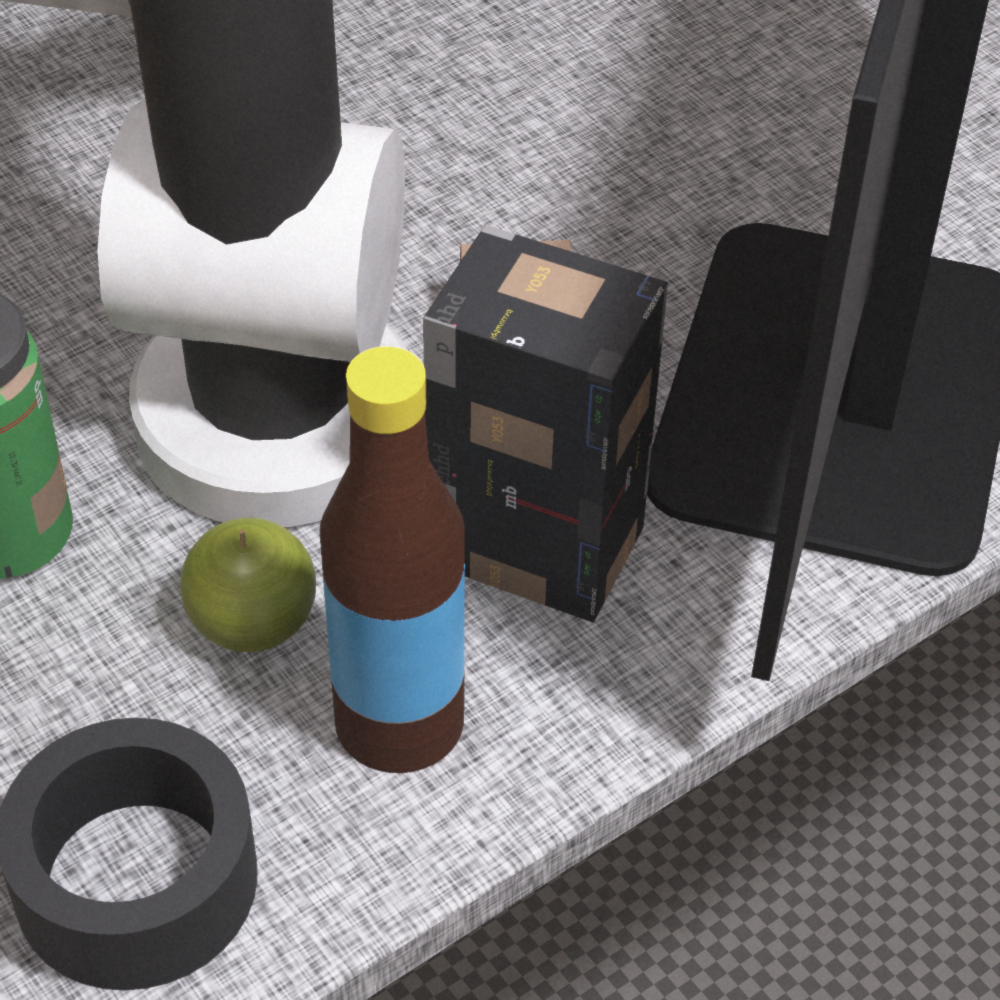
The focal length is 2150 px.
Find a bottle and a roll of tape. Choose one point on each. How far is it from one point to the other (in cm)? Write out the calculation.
Bottle: at (393, 577), depth ≈ 87.0 cm
Roll of tape: at (103, 786), depth ≈ 94.6 cm
Offset in the image plane ≈ 16.2 cm
Depth offset = 94.6 − 87.0 = 7.6 cm
Straight-line distance = √(offset in the image plane² + depth offset²) = √(16.2² + 7.6²) = 17.9 cm
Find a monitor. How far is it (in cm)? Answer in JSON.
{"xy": [886, 424], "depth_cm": 110.1}
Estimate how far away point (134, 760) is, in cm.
93.7
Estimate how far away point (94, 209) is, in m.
1.218
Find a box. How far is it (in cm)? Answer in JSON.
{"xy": [544, 414], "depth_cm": 93.8}
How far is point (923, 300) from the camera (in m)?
1.166
